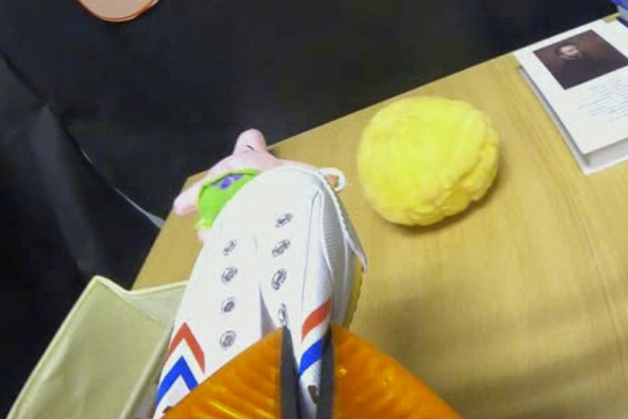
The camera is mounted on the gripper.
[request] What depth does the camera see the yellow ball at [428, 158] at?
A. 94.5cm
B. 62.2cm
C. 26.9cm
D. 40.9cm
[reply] D.
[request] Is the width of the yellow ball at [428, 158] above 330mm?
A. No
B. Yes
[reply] A.
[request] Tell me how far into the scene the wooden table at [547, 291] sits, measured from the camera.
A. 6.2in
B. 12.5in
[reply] B.
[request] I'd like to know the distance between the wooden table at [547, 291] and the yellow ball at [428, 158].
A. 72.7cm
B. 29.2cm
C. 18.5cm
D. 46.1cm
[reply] C.
